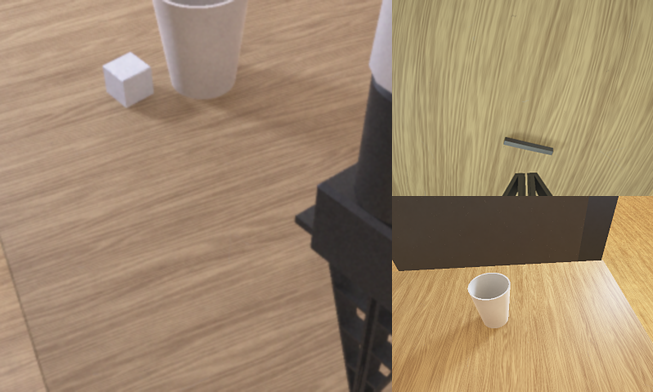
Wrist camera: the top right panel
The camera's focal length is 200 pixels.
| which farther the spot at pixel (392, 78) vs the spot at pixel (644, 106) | The spot at pixel (644, 106) |
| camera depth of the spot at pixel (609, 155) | 15 cm |
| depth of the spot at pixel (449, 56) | 12 cm |
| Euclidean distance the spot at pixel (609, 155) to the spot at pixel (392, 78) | 17 cm |
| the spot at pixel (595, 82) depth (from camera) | 13 cm |
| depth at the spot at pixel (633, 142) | 15 cm |
